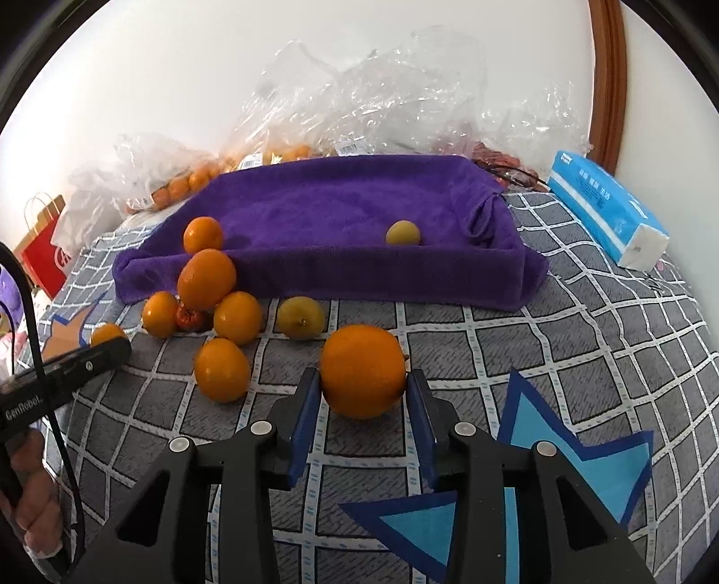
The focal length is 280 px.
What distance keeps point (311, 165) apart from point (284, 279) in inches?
8.08

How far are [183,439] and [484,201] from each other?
24.8cm

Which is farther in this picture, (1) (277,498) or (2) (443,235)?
(2) (443,235)

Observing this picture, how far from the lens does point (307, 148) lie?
37.7 cm

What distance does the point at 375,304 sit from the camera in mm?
176

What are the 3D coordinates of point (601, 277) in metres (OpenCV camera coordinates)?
(0.198, -0.015, 0.163)

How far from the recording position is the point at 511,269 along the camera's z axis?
0.490 ft

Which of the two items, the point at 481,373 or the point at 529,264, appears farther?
the point at 529,264

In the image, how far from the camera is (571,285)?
6.67 inches

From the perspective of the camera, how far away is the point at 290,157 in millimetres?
363

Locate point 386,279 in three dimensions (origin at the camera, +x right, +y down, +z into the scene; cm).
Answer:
(1.6, -0.7, 16.8)

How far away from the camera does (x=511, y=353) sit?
0.449 feet

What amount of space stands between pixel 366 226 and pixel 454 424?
0.195 metres

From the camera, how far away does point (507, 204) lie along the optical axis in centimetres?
26.2

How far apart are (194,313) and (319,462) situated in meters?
0.128

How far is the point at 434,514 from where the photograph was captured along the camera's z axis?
81mm

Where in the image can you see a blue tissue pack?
(607, 211)

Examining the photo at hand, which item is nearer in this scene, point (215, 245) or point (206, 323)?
point (206, 323)
